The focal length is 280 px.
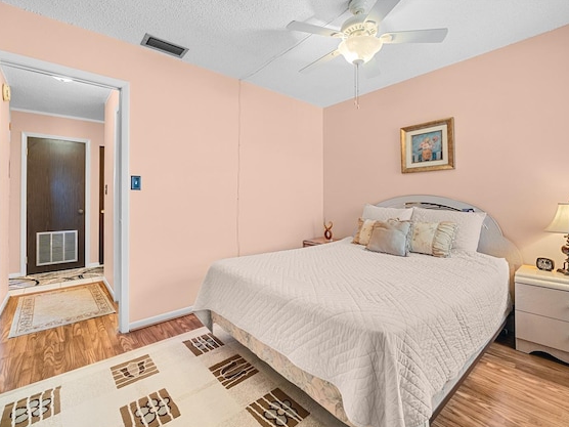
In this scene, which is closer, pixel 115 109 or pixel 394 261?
pixel 394 261

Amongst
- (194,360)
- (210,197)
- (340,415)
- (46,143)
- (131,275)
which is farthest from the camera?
(46,143)

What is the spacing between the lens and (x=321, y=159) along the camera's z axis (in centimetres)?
429

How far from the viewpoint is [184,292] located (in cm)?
284

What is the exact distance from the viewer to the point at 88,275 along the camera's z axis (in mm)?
4228

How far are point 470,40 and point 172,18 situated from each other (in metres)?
2.49

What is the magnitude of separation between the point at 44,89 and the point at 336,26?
11.7ft

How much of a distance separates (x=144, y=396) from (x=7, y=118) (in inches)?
143

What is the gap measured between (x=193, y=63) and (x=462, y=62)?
8.88 feet

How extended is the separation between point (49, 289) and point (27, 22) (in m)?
3.09

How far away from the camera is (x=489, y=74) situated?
2.67 meters

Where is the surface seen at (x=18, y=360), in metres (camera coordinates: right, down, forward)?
(-1.92, 1.07, 1.98)

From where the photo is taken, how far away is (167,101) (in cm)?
269

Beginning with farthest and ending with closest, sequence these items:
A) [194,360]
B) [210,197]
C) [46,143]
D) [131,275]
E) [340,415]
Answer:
[46,143] → [210,197] → [131,275] → [194,360] → [340,415]

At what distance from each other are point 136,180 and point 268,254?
1372mm

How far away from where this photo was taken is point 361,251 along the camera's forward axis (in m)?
2.71

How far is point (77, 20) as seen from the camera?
215cm

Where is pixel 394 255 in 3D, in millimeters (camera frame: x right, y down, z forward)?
(974, 373, 2505)

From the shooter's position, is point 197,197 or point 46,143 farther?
point 46,143

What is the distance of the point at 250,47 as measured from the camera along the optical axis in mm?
2558

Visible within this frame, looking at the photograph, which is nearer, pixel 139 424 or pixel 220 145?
pixel 139 424

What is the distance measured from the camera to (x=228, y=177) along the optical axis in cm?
317

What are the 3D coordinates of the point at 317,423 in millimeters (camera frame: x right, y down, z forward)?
(171, 1091, 1456)
